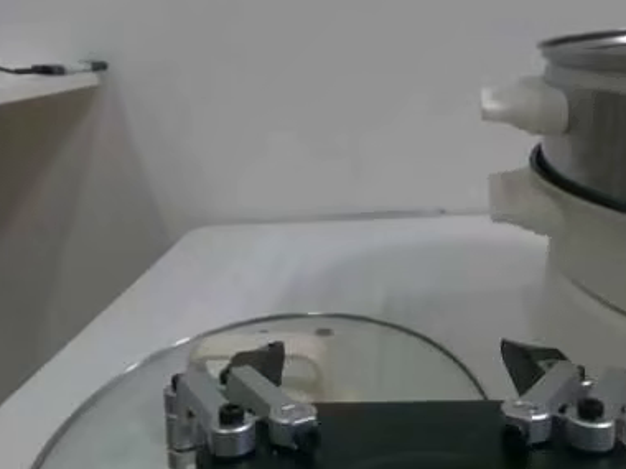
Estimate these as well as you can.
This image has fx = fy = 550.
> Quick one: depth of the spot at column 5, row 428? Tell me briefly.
Roughly 0.401 m from the viewpoint.
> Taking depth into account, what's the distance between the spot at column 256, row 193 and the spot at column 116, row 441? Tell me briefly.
Looks like 0.418 m.
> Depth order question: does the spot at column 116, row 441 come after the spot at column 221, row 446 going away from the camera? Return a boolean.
true
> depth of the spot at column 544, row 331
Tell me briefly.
I'd say 0.357 m.
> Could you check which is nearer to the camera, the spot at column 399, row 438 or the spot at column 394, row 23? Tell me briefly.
Looks like the spot at column 399, row 438.
